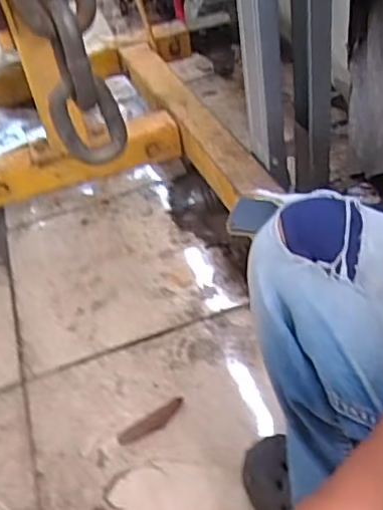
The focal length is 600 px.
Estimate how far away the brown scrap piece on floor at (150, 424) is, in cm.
89.9
